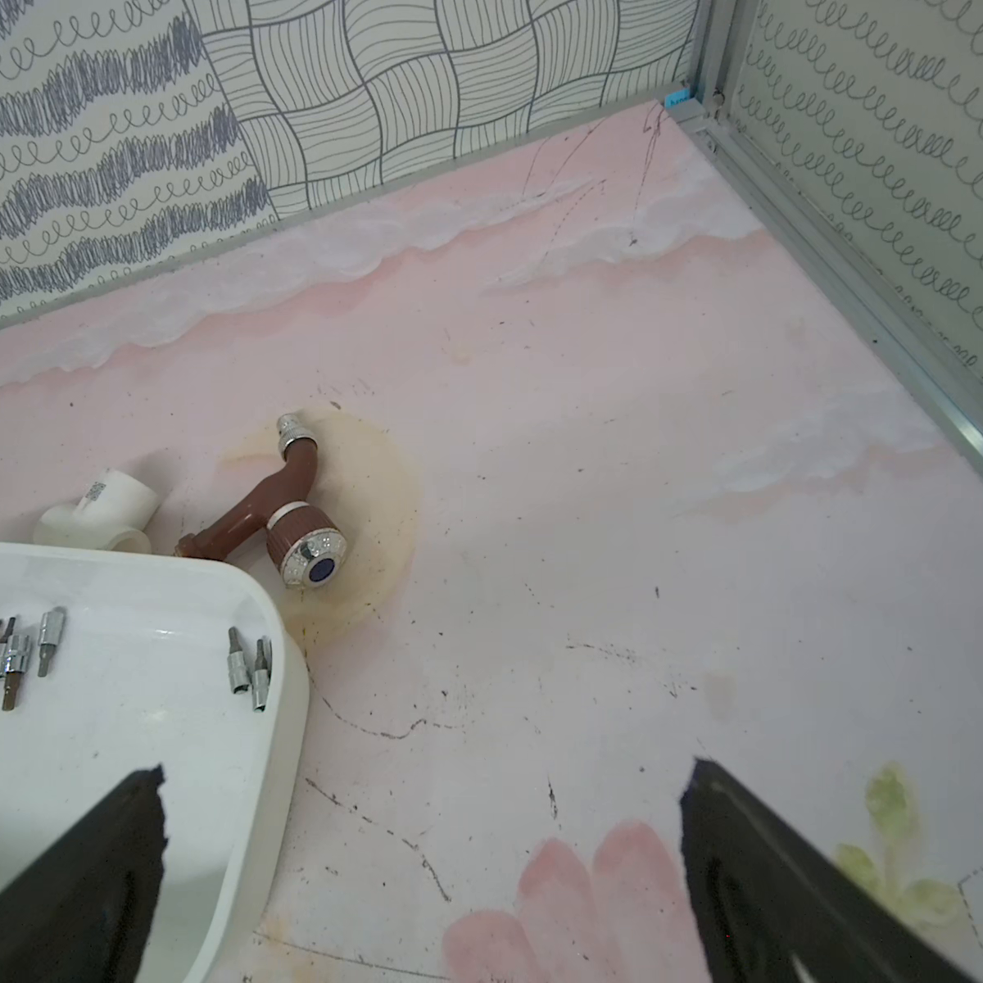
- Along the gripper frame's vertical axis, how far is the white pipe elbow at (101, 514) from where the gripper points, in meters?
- Down by 0.072 m.
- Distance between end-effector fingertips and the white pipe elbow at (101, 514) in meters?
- About 0.291 m.
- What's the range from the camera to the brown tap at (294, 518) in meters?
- About 0.294 m.
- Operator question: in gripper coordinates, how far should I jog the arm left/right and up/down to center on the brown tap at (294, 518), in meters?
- Left by 0.067 m; down by 0.060 m.
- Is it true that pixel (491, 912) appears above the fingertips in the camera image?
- No.
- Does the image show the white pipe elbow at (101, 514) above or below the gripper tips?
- Above.
